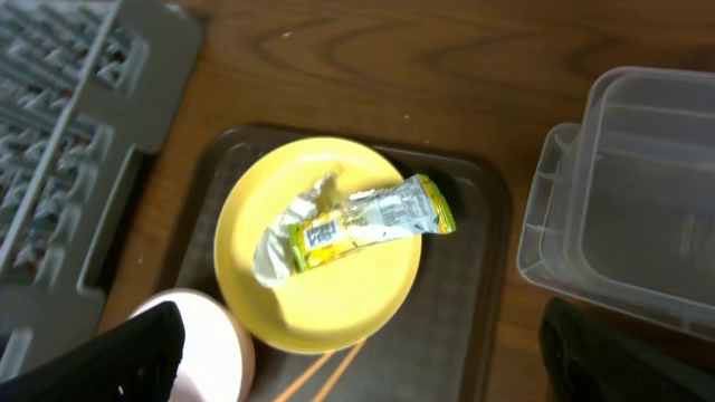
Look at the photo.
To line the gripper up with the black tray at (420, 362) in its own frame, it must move 167 mm down.
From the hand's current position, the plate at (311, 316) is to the left.
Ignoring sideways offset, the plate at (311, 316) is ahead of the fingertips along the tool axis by 172 mm.
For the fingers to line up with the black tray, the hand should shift 52 mm to the right.
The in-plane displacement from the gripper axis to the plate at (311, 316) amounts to 38 mm to the left and 152 mm down.
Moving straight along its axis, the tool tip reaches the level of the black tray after 137 mm.
